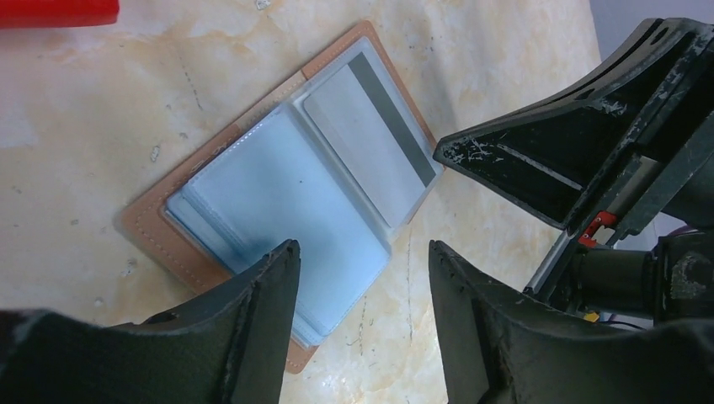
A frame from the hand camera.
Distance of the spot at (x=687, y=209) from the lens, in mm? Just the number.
164
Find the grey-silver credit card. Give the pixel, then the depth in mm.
(x=371, y=143), 197 mm
